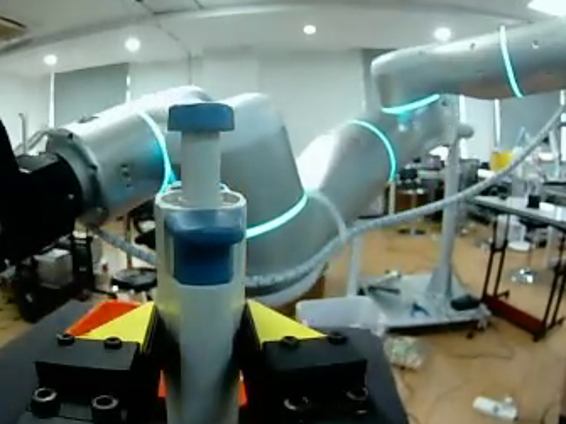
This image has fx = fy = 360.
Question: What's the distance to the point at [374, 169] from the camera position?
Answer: 15.5 in.

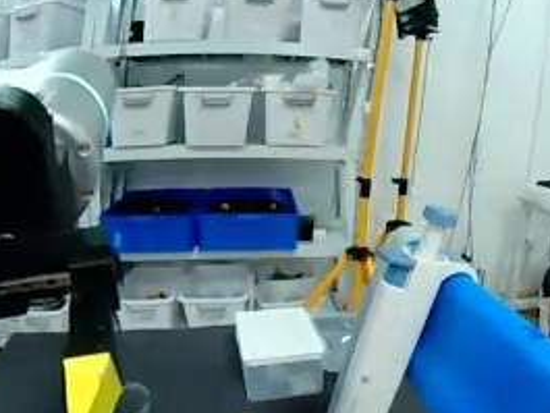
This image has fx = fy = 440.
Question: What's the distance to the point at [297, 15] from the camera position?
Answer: 71.1 in.

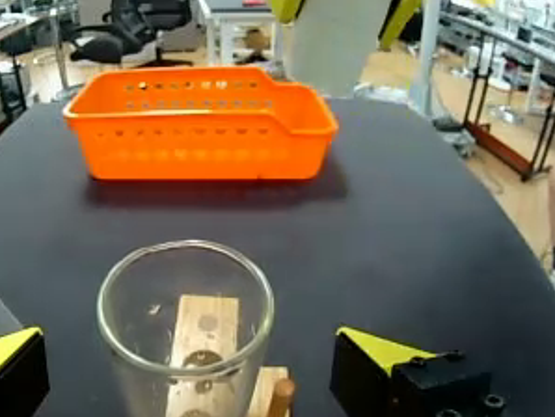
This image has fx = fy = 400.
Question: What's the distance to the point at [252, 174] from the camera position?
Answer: 17.2 in.

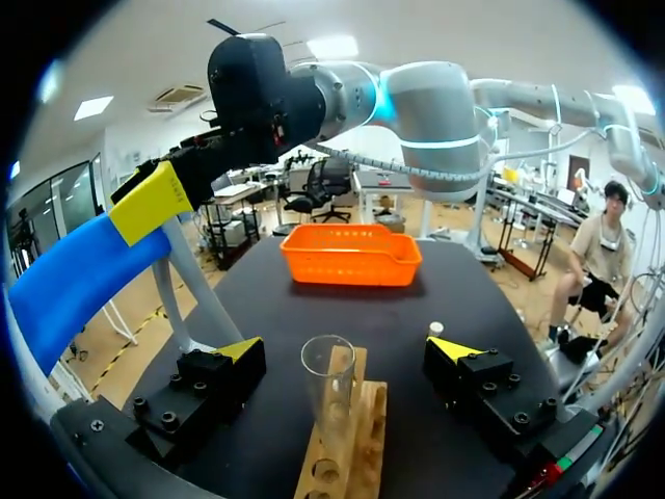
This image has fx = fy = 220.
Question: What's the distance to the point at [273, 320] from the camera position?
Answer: 14.9 in.

